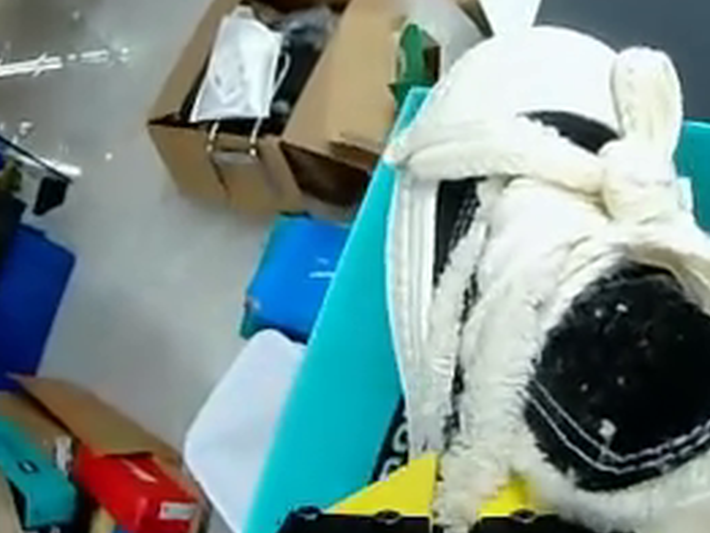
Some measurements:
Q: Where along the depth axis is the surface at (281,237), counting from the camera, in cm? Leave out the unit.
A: 121.1
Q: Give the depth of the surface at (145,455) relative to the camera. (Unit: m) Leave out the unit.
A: 1.323
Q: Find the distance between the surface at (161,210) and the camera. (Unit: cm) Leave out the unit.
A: 173.1
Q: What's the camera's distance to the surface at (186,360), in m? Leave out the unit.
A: 1.501
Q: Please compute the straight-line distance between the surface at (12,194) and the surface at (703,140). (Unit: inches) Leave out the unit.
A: 85.2
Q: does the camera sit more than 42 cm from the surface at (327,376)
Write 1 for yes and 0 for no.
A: 0
